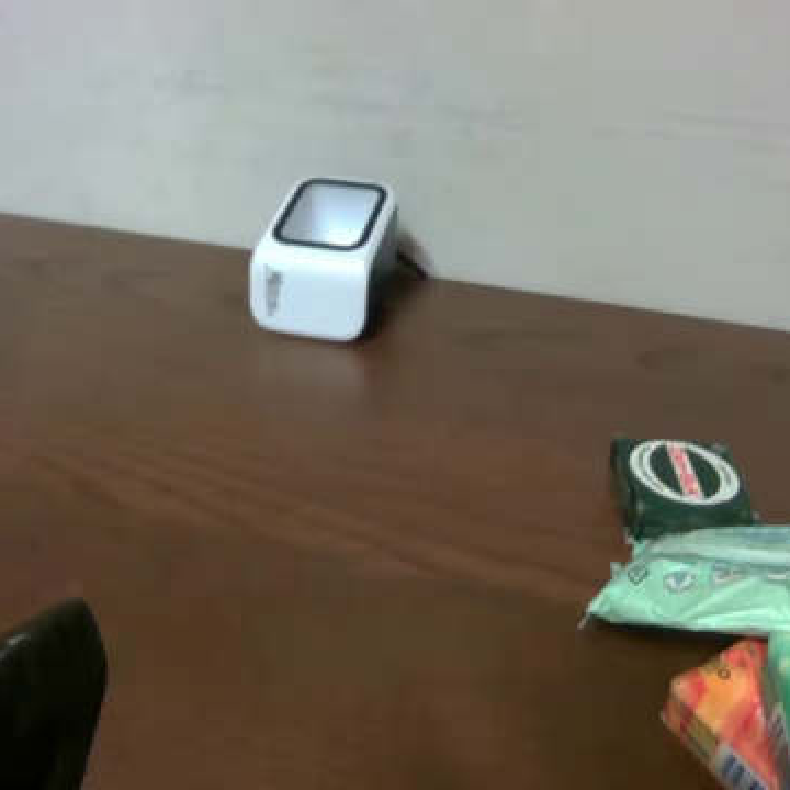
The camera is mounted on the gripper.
lateral correction for the pale green packet at (738,580): right
the dark green packet at (679,486) separation from fingertips: 29 cm
distance camera to the pale green packet at (738,580): 28 cm
side offset from the fingertips to the white box-shaped scanner: left by 9 cm
fingers to the white box-shaped scanner forward along the gripper's pointing direction: 42 cm
